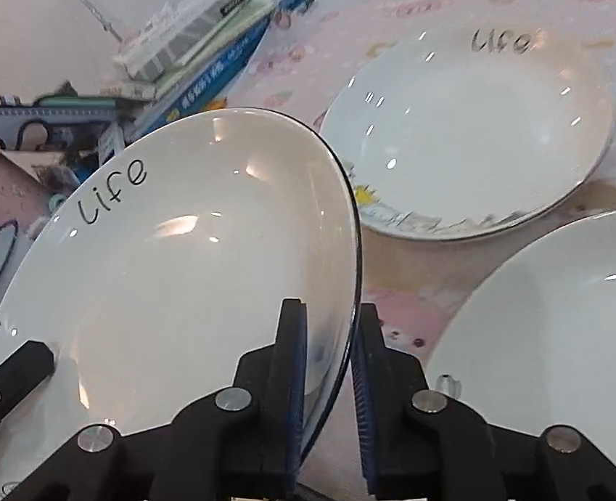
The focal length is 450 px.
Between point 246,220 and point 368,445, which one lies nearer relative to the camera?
point 368,445

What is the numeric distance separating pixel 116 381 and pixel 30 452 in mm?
58

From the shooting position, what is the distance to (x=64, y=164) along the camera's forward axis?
1.634 feet

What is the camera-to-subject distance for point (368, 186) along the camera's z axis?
0.311 meters

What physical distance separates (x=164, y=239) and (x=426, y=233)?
0.141 metres

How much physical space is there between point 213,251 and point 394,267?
4.88 inches

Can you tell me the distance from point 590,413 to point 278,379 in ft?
0.511

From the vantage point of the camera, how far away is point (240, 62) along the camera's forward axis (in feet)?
1.680

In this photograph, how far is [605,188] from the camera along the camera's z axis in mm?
219

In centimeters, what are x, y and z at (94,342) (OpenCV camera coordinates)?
(-9.9, 4.5, 19.0)

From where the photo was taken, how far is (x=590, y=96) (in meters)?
0.235

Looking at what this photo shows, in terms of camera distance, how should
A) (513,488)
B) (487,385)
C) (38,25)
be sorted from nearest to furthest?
(513,488) < (487,385) < (38,25)

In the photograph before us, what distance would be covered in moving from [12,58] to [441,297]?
2313 mm

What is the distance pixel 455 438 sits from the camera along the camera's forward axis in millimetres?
70

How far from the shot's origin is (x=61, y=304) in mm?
207

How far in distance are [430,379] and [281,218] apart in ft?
0.318

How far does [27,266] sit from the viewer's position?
0.210 m

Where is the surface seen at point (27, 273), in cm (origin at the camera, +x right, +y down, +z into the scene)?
(-15.2, 1.6, 20.8)

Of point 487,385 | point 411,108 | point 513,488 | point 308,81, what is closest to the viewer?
point 513,488

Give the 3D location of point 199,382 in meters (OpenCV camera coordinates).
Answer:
(-0.040, 0.049, 0.157)

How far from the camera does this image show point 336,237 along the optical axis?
0.136 meters

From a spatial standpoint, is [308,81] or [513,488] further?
[308,81]

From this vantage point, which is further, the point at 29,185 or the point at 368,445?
the point at 29,185
